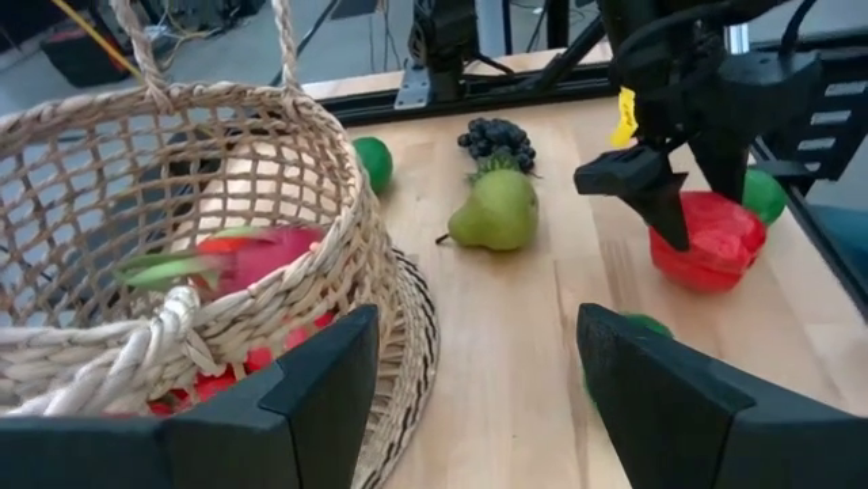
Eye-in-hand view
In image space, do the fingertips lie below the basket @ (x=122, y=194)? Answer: yes
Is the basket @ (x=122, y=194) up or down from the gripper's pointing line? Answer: down
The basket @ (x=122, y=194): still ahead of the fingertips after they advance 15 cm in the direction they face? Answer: yes
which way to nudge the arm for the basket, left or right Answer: left
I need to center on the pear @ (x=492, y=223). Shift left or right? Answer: right
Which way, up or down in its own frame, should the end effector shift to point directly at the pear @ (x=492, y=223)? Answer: down
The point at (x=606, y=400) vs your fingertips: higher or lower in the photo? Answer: lower
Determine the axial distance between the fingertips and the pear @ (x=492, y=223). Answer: about 31.0 cm
